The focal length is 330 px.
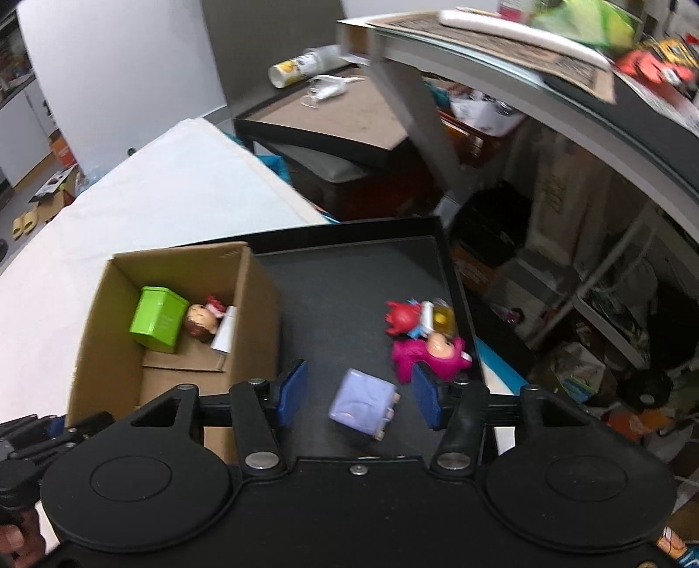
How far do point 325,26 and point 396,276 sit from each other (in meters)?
0.80

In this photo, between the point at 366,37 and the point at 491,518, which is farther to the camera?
the point at 366,37

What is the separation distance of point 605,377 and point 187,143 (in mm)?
968

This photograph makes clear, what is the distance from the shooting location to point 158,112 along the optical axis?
1180 mm

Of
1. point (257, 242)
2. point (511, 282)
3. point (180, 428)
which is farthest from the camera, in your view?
point (511, 282)

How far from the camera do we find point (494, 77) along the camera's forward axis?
0.574ft

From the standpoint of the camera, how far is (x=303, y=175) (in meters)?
0.52

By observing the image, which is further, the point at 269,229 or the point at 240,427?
the point at 269,229

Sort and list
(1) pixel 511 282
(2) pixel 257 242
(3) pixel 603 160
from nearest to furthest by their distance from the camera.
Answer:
(3) pixel 603 160 < (2) pixel 257 242 < (1) pixel 511 282

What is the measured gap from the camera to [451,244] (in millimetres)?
707

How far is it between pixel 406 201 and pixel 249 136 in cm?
37.2

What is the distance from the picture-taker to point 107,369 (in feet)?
0.75

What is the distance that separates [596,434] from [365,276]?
0.30 metres

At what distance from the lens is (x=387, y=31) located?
0.20 meters

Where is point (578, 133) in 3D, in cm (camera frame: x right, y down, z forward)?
(14.1, -10.1, 15.7)

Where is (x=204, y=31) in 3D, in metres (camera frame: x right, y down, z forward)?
(-0.731, -1.214, 1.035)

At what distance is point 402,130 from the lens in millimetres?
530

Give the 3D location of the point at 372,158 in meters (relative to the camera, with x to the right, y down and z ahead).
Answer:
(0.020, -0.193, 0.452)

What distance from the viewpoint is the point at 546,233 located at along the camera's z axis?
517 mm

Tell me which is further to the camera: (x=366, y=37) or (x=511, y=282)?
(x=511, y=282)

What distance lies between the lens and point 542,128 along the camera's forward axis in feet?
1.46

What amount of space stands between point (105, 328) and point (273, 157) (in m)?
0.40

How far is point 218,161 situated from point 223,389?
15.21 inches
